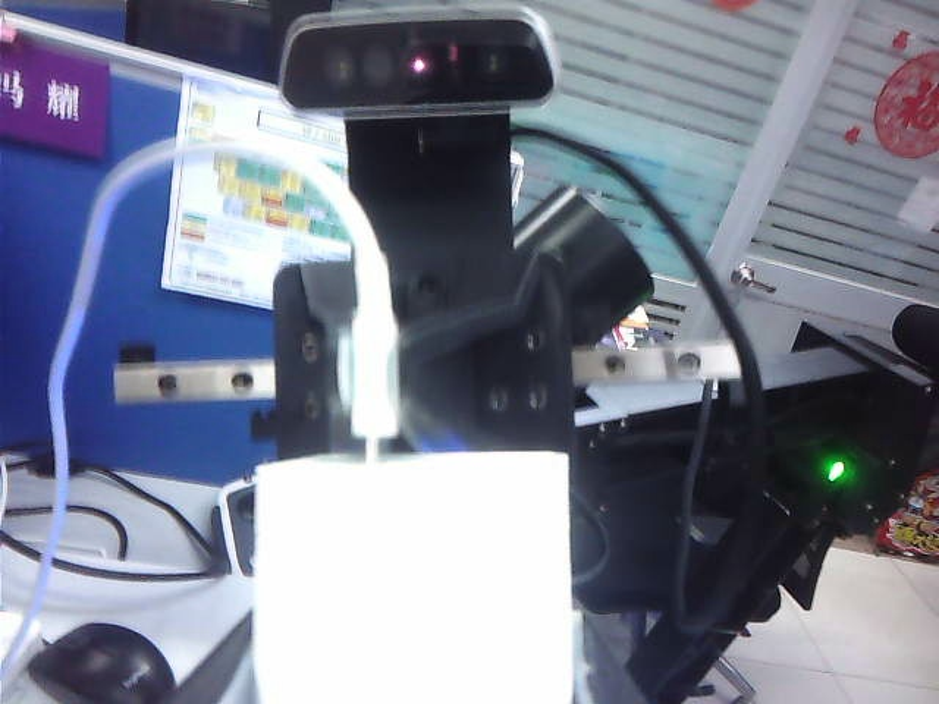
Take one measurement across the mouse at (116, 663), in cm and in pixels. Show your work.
Real span ≈ 9.8 cm
Edges: (30, 663), (167, 663)
Span in pixels = 167 - 30 = 137 px
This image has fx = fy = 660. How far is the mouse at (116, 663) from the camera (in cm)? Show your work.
Depth = focal length * real span / span in pixels = 660 * 9.8 / 137 = 47.2 cm
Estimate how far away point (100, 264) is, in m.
0.661
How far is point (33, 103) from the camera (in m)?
0.586
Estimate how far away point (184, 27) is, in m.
0.838
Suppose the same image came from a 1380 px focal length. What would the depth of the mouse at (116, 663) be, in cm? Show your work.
Depth = focal length * real span / span in pixels = 1380 * 9.8 / 137 = 98.7 cm
